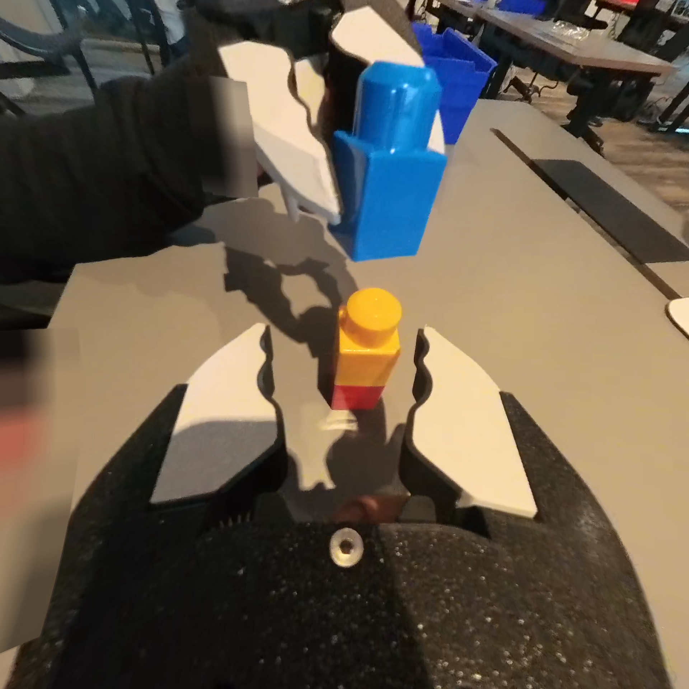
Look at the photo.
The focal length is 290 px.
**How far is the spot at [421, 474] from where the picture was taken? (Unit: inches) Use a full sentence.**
The spot at [421, 474] lies at roughly 2.8 inches from the camera.

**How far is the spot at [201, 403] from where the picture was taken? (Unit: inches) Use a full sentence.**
The spot at [201, 403] lies at roughly 3.2 inches from the camera.

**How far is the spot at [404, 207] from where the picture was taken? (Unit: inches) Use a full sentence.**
The spot at [404, 207] lies at roughly 4.2 inches from the camera.

